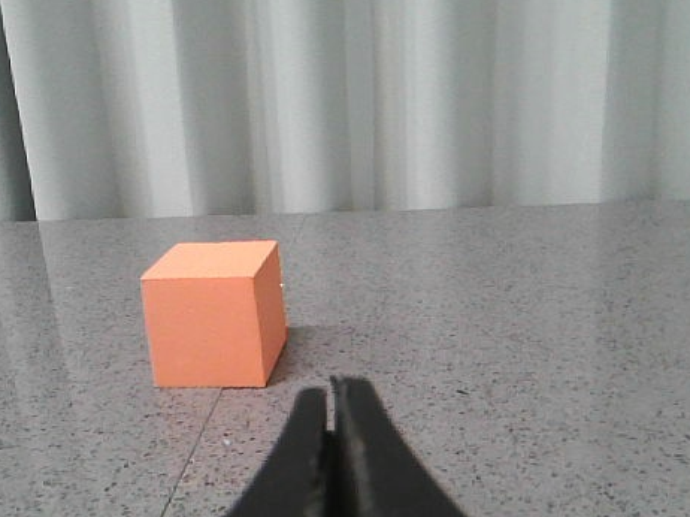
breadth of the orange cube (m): 0.082
